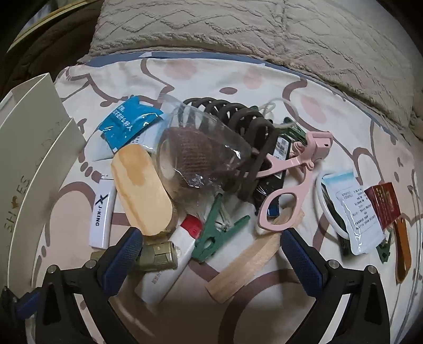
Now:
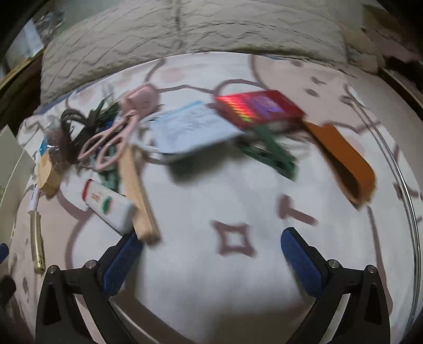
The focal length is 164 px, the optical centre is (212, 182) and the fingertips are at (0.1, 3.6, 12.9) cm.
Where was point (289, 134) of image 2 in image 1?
[388, 227]
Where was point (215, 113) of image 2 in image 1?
[373, 207]
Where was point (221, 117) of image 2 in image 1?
[376, 213]
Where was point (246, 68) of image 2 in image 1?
[369, 135]
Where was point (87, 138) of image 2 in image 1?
[255, 171]
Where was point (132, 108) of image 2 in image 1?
[310, 156]
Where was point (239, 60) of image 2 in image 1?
[363, 120]
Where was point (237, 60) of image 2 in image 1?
[362, 120]
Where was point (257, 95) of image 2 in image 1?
[386, 190]
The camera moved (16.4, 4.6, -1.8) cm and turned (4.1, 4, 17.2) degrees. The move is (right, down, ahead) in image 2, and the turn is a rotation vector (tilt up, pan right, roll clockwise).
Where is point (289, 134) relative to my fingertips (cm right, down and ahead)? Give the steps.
In image 1: (388, 227)
Lens distortion: too large to triangulate
Depth ≈ 15.1 cm
Right of the camera ≈ 7.9 cm
Down from the camera ≈ -4.9 cm
Offset = (right, down, depth) - fingertips = (7.9, -4.9, 15.1) - (0.1, 3.6, 12.9) = (7.8, -8.5, 2.2) cm
Would the fingertips close on that exact spot? no
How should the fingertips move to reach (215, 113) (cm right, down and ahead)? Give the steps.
In image 1: (373, 207)
Lens distortion: too large to triangulate
Depth ≈ 14.0 cm
Right of the camera ≈ 0.3 cm
Down from the camera ≈ -6.2 cm
Offset = (right, down, depth) - fingertips = (0.3, -6.2, 14.0) - (0.1, 3.6, 12.9) = (0.2, -9.8, 1.1) cm
Would the fingertips close on that exact spot? no
